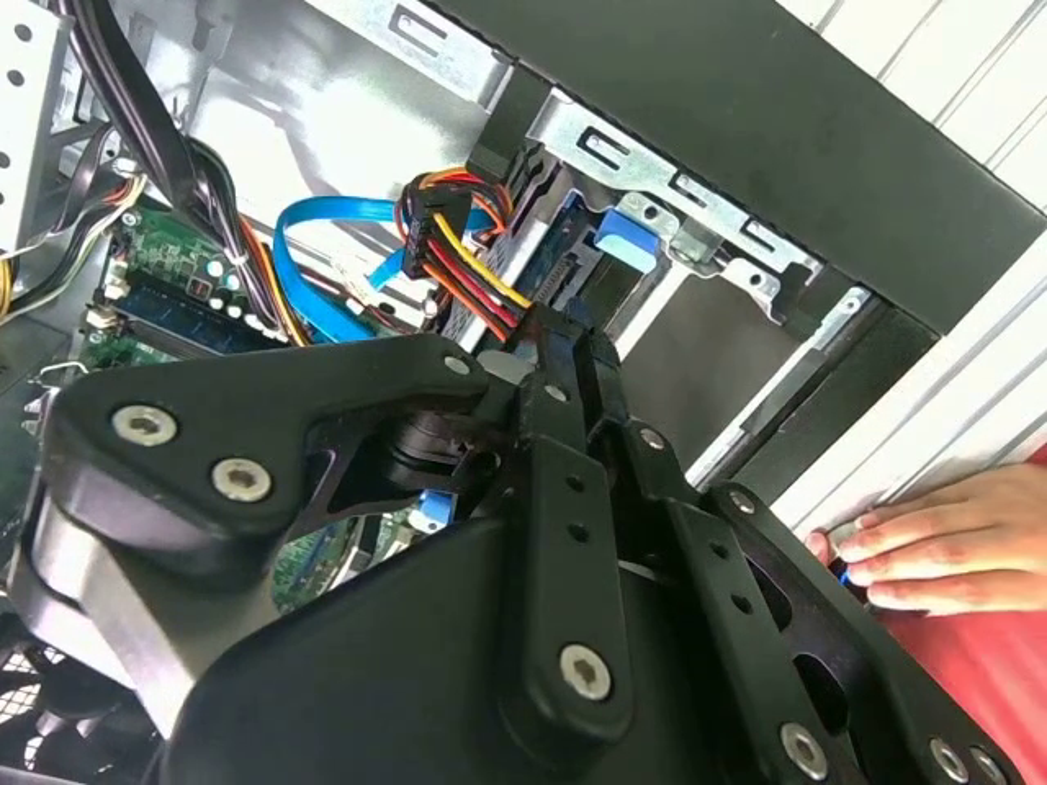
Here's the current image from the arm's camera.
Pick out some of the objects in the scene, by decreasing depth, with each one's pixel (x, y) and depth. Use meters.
1. black computer fan: [59, 717], 0.325 m
2. green motherboard: [156, 246], 0.315 m
3. black power connector: [453, 203], 0.169 m

